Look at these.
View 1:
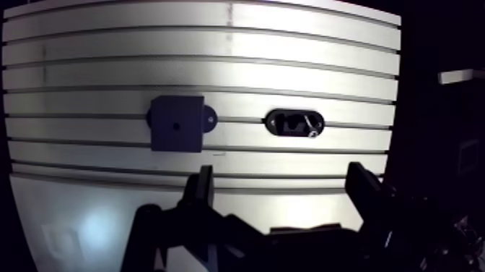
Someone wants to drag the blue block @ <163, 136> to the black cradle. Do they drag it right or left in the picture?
right

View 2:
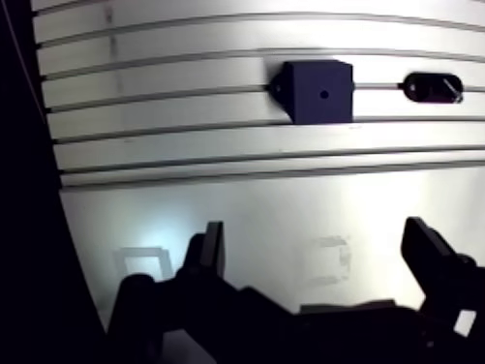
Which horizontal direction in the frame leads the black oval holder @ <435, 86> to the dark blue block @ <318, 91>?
left

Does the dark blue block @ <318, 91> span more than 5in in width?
no

